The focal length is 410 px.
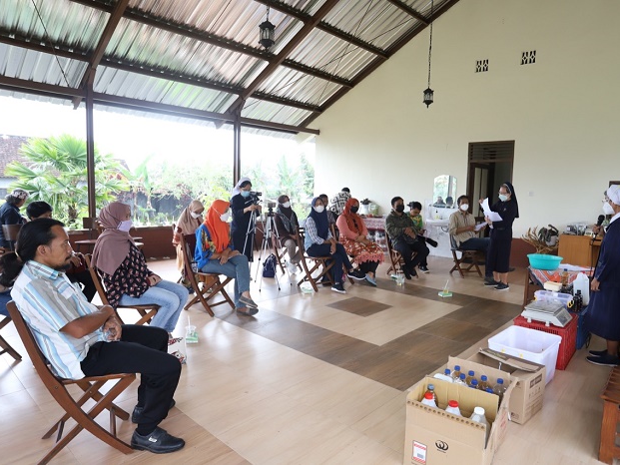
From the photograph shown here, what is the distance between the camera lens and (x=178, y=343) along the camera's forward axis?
304 cm

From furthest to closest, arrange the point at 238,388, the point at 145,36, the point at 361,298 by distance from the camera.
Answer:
the point at 145,36 → the point at 361,298 → the point at 238,388

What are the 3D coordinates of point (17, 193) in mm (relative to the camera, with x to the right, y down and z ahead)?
(-3405, -460, 4886)

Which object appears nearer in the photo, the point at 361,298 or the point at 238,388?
the point at 238,388

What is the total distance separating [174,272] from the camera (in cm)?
656

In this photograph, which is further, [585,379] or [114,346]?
[585,379]

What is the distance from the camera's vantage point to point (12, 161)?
6381 mm

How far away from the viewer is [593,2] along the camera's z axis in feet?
21.6

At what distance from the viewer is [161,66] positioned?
6801 mm

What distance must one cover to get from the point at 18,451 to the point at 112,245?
52.7 inches

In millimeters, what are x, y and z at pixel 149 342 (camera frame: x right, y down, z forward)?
(-920, 632, 2386)

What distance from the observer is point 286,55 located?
725 cm

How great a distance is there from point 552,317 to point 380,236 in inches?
222

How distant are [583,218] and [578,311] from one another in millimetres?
4034

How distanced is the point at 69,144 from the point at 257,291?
400 centimetres

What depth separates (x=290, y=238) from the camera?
5.99 metres

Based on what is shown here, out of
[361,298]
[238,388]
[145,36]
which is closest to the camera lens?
[238,388]

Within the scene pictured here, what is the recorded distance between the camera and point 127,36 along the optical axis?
6.05 meters

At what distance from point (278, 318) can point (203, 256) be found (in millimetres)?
1008

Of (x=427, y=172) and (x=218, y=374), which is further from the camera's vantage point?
(x=427, y=172)

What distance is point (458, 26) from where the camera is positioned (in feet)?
26.1

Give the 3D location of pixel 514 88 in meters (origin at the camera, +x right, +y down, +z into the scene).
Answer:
(3.70, -2.61, 7.36)

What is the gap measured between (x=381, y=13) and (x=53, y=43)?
5.45 metres
